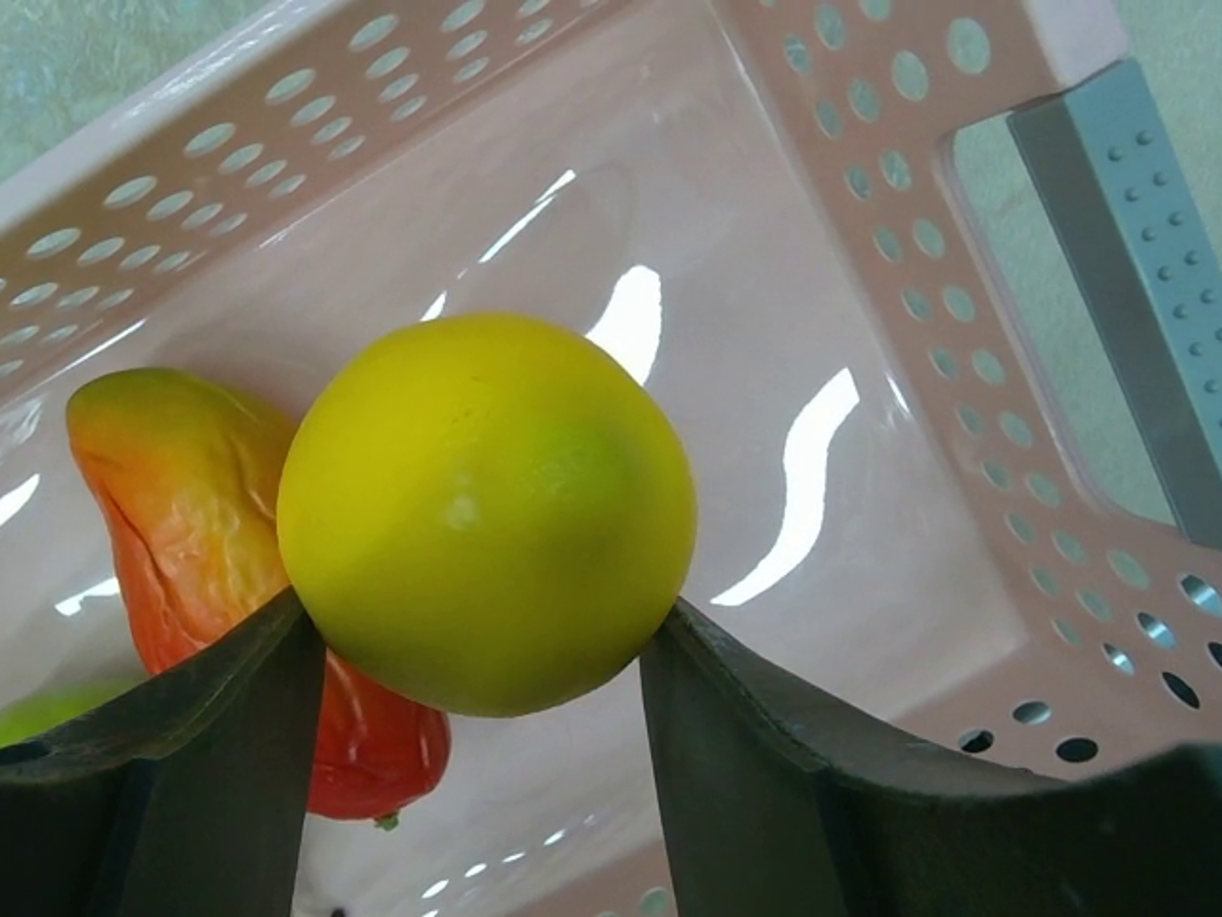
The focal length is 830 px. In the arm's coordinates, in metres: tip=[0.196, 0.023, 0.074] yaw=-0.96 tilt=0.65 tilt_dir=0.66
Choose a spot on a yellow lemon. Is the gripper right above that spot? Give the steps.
Yellow lemon: pixel (487, 507)
Where the gripper would land: (488, 616)
Gap right in the image: about 0.002 m
Gap up in the image: about 0.028 m
Image right, in the arm's axes = (cos(yaw), sin(yaw)) = (cos(-0.96), sin(-0.96)) = (0.574, -0.819)
Image up, in the arm's axes = (-sin(yaw), cos(yaw)) = (0.819, 0.574)
Move = gap right * image right + gap up * image up = 0.002 * (0.574, -0.819) + 0.028 * (0.819, 0.574) = (0.024, 0.014) m
New position = tip + move = (0.196, 0.023) + (0.024, 0.014) = (0.220, 0.037) m
Length of the move = sqrt(0.024^2 + 0.014^2) = 0.028 m
Lined up (within 0.02 m)? 0.028 >= 0.02, so no
